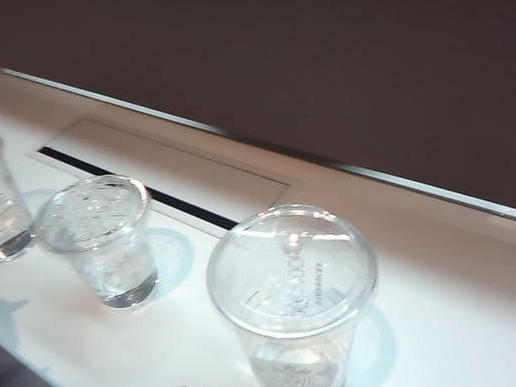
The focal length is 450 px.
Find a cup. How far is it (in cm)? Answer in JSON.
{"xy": [291, 273], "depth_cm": 25.3}
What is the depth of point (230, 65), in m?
0.51
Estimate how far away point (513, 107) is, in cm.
36.3
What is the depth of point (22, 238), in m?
0.51
